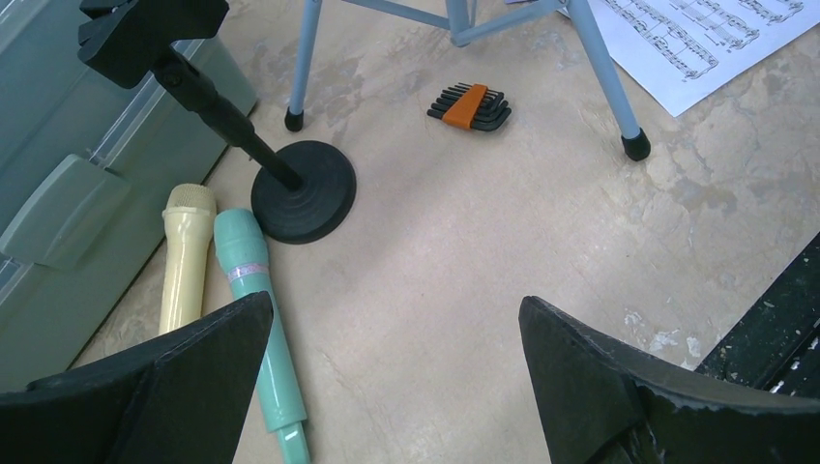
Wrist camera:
<question>Left or right of the gripper: the round-base mic holder at pixel x=300, y=213?</question>
<answer>Left</answer>
<question>Estimate the camera's range to the round-base mic holder at pixel x=300, y=213. (Unit: millimeters)</question>
<answer>Approx. 399 mm</answer>
